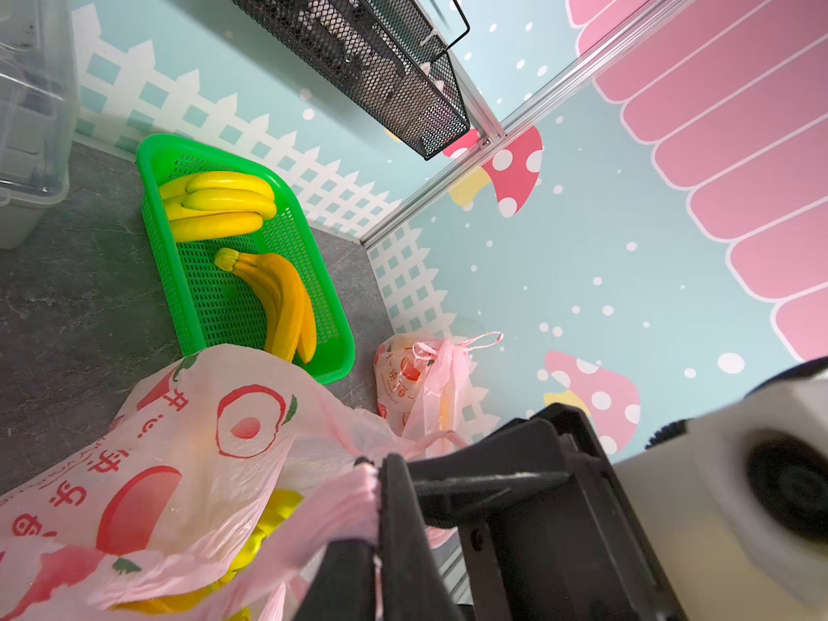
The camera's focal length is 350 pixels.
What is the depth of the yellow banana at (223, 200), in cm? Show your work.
Real size ≈ 13.4 cm
Opposite edges: (184, 196), (275, 207)
Size in pixels = √((275 − 184)² + (207 − 196)²) = 92 px
Depth = focal length × real size ÷ size in pixels = 350 × 13.4 ÷ 92 = 51.0 cm
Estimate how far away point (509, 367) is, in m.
0.77
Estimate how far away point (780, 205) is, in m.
0.54
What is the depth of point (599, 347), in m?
0.67
